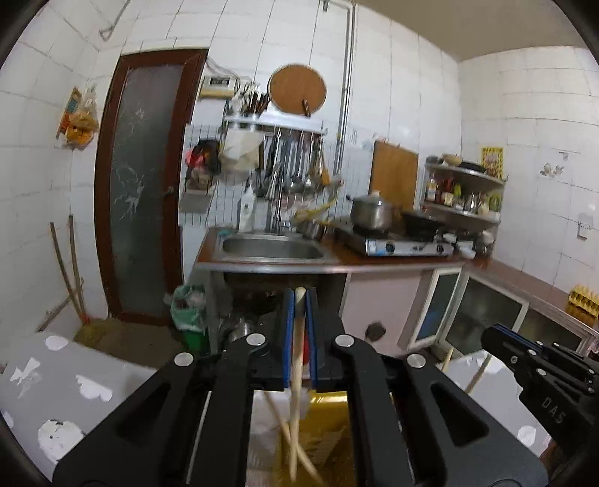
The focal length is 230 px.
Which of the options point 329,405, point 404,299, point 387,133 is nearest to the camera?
point 329,405

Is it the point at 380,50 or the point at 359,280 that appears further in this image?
the point at 380,50

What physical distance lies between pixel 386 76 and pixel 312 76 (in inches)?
24.85

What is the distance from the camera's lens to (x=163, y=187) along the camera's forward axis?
3.831ft

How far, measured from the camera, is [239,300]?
1.218 metres

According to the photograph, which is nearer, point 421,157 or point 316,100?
point 316,100

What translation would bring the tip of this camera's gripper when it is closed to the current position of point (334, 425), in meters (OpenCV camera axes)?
(0.031, 0.128, 0.022)

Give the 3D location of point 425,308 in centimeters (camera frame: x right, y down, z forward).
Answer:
(75.6, 41.6, 119.7)

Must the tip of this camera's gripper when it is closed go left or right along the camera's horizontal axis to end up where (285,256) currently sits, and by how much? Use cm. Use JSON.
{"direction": "left", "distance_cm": 6.1}

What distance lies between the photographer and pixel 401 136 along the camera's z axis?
1.505 metres

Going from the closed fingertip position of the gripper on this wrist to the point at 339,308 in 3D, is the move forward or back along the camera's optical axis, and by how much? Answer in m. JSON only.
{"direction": "forward", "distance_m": 0.876}

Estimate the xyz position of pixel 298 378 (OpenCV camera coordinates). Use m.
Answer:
(0.000, 0.075, 0.108)

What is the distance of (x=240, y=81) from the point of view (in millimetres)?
1095

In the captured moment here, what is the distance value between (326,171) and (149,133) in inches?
43.57

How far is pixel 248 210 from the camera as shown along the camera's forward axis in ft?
4.196

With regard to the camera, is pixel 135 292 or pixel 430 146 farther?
pixel 430 146

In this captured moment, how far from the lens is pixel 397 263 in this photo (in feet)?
3.415

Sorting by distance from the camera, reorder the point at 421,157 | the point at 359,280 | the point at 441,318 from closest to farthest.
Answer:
the point at 359,280 < the point at 441,318 < the point at 421,157

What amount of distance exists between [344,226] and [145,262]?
126.9cm

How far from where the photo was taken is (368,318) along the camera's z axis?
114.1 cm

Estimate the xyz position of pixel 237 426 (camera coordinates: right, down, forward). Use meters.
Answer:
(-0.015, 0.046, 0.041)

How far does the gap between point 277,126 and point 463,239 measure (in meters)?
1.728

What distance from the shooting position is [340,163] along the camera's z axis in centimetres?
140.5

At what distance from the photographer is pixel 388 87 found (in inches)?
54.07

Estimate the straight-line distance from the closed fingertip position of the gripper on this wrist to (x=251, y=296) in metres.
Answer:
1.156

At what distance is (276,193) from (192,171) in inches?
19.20

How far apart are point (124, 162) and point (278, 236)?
1073 millimetres
